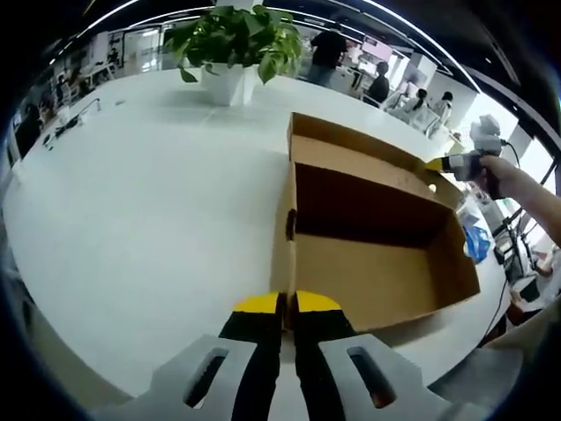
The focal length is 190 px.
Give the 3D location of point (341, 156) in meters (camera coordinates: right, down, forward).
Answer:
(0.097, -0.086, 0.278)

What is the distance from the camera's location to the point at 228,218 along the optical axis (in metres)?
0.23

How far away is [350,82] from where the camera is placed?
88.92 inches

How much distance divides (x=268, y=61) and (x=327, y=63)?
2511mm

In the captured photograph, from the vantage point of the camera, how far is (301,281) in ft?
0.62

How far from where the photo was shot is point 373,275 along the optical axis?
20.4 cm

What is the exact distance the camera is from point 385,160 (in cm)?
31.2

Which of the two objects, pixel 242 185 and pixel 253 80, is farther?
pixel 253 80

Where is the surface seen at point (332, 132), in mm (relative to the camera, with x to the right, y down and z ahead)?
(88, -132, 290)

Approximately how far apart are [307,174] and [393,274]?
0.18m

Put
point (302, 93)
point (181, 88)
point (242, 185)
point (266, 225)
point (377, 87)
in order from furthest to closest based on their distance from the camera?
point (377, 87), point (302, 93), point (181, 88), point (242, 185), point (266, 225)

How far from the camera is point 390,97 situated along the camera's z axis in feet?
6.20

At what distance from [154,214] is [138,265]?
0.07 meters

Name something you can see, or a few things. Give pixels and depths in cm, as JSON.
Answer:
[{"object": "shoe box", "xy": [378, 237], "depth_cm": 24.6}, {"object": "white table", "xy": [149, 220], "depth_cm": 20.3}]

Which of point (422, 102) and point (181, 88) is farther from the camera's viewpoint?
point (422, 102)

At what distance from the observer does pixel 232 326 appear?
7.0 centimetres

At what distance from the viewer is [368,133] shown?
533 mm

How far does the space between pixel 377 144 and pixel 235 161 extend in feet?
0.84
